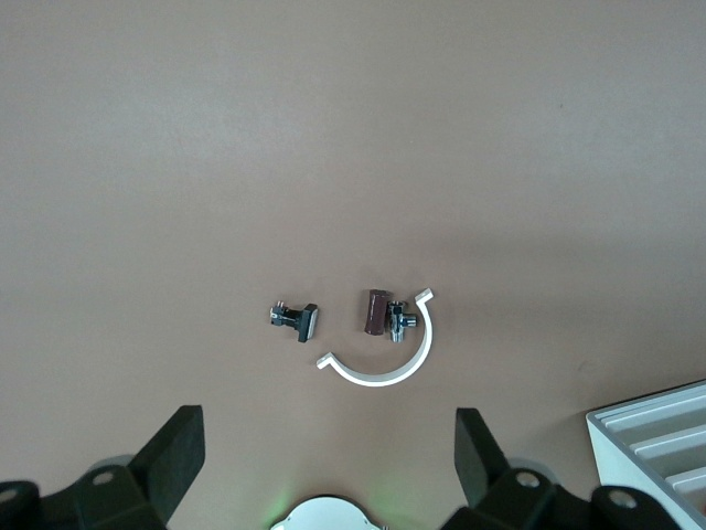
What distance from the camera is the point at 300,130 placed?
1.885ft

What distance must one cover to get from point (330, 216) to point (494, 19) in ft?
1.09

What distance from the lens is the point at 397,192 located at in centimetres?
59.3

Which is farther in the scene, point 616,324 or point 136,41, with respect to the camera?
point 616,324

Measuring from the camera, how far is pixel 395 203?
59.6 cm

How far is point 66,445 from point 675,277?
3.180ft

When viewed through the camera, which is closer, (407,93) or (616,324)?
(407,93)

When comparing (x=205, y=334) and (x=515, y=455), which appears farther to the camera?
(x=515, y=455)

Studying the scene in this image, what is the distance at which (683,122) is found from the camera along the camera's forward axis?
0.57 metres

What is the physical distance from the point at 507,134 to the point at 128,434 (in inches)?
28.56

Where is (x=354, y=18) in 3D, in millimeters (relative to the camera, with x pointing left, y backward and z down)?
(2, -544, -322)

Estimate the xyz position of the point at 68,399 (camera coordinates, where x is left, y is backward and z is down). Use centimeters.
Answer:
(44.6, -65.7, 20.0)

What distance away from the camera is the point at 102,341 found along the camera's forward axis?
0.64 metres

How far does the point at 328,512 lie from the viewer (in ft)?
2.21

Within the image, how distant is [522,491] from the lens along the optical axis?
0.10 metres

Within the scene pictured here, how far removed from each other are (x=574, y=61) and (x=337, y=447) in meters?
0.65

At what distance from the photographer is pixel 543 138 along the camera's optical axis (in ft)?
1.90

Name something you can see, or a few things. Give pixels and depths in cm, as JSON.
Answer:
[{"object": "white boxy cabinet", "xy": [662, 436], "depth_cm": 58.3}, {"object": "clips", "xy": [375, 314], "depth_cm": 60.5}]
